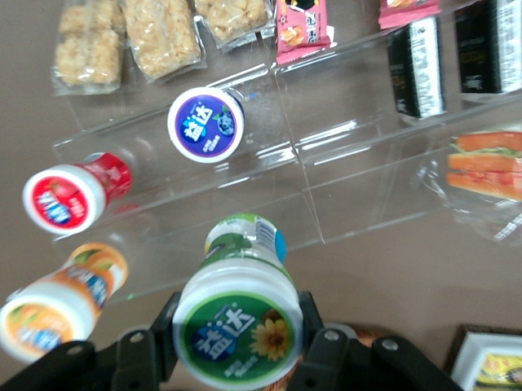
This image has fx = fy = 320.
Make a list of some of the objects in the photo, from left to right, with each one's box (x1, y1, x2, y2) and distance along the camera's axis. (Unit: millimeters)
orange and white bottle: [0, 243, 128, 362]; 203 mm
red and white bottle: [23, 152, 132, 235]; 245 mm
packaged sandwich: [52, 0, 125, 95]; 318 mm
clear plastic display rack: [54, 0, 522, 302]; 404 mm
packaged sandwich: [122, 0, 205, 81]; 323 mm
packaged sandwich: [195, 0, 273, 51]; 307 mm
pink snack packet: [276, 0, 332, 64]; 304 mm

